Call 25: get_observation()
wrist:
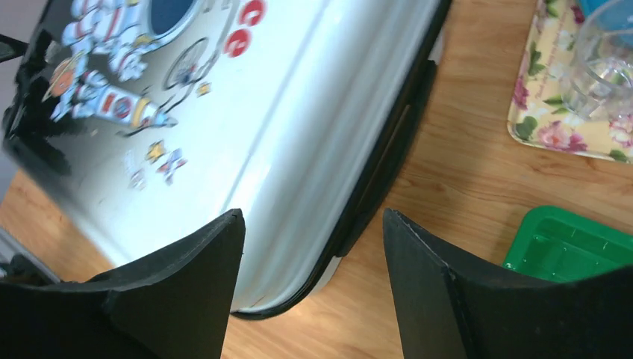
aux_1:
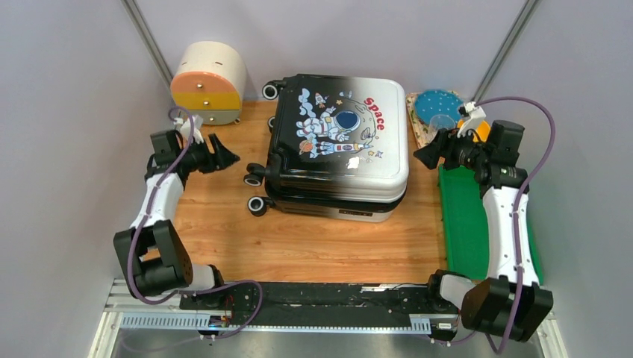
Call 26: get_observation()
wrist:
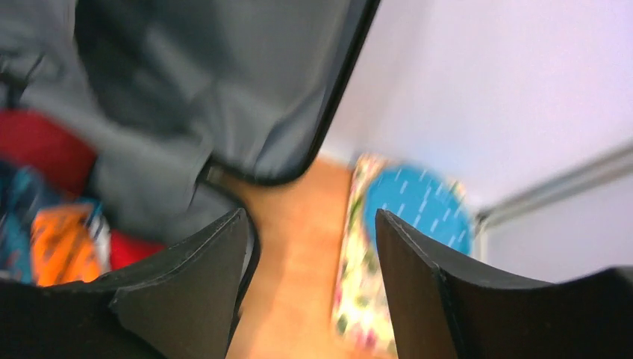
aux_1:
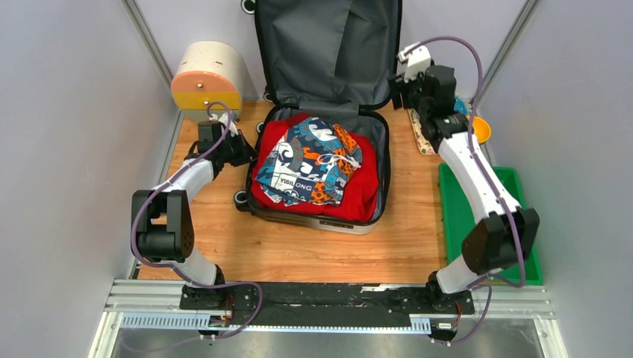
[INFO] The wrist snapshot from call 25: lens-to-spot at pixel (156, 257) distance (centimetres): 8.8
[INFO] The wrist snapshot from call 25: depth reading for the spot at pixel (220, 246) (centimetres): 11.2
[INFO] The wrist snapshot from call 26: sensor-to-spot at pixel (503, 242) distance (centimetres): 56.7
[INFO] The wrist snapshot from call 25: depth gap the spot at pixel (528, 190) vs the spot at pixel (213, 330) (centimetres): 22.2
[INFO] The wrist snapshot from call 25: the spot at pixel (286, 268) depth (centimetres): 22.8
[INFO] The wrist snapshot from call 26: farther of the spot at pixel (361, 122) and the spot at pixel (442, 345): spot at pixel (361, 122)
